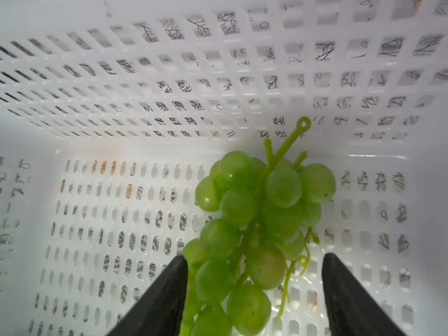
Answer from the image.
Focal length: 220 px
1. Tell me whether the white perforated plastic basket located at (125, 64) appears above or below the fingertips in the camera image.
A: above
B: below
A
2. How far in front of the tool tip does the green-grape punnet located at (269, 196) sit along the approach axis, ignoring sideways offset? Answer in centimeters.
1.9 centimetres.
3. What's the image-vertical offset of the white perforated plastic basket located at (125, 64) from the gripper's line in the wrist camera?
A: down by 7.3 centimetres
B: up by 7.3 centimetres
B
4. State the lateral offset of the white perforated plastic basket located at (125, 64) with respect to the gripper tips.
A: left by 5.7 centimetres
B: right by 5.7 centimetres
A
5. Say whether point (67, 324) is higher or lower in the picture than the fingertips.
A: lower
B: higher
A
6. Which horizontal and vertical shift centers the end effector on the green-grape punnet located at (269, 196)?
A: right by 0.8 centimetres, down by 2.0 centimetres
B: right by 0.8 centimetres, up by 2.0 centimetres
B
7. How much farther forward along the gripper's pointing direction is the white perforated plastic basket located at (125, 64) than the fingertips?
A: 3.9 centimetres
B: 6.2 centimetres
A
